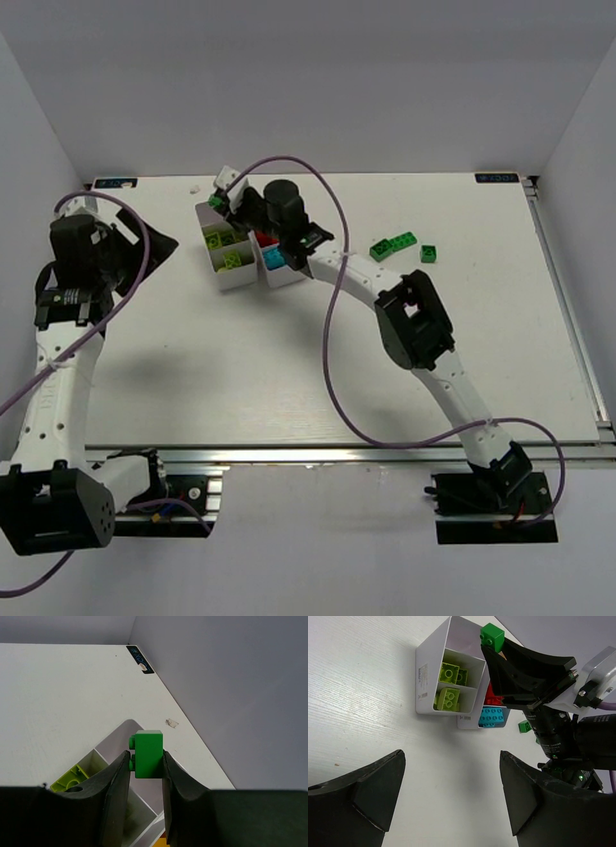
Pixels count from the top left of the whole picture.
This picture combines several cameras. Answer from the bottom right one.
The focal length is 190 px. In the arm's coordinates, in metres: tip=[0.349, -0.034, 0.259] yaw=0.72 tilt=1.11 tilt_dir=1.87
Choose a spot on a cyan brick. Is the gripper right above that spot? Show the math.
Cyan brick: pixel (492, 715)
Where the gripper would land: (370, 749)
Error right in the image ~ 0.223 m
Error up in the image ~ 0.073 m
Image right, in the arm's axes = (cos(yaw), sin(yaw)) = (cos(0.72), sin(0.72)) = (0.752, 0.659)
Image up, in the arm's axes = (-sin(yaw), cos(yaw)) = (-0.659, 0.752)
Move = error right * image right + error up * image up = 0.223 * (0.752, 0.659) + 0.073 * (-0.659, 0.752) = (0.120, 0.202) m
Target = tip + move = (0.349, -0.034) + (0.120, 0.202) = (0.469, 0.168) m
Distance to move = sqrt(0.120**2 + 0.202**2) = 0.235 m
Lined up (within 0.02 m)? 0.235 >= 0.02, so no
